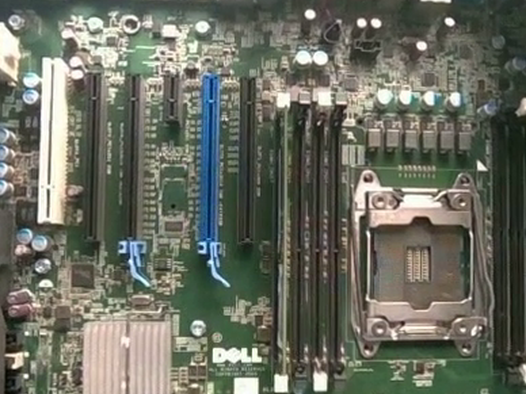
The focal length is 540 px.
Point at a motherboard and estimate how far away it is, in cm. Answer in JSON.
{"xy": [265, 221], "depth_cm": 30.0}
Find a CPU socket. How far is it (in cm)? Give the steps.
Location: (422, 289)
Opposite edges: (419, 189), (421, 342)
Span in the image = sqrt((421 - 419)^2 + (342 - 189)^2) = 153 px
Real span: about 8.6 cm
Depth = focal length * real span / span in the image = 540 * 8.6 / 153 = 30.4 cm
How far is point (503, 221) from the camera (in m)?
0.308
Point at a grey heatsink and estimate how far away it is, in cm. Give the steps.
Location: (126, 354)
Opposite edges: (83, 362), (170, 362)
Span in the image = 170 - 83 = 87 px
Real span: about 4.5 cm
Depth = focal length * real span / span in the image = 540 * 4.5 / 87 = 27.9 cm
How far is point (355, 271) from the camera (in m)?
0.300
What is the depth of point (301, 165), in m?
0.299
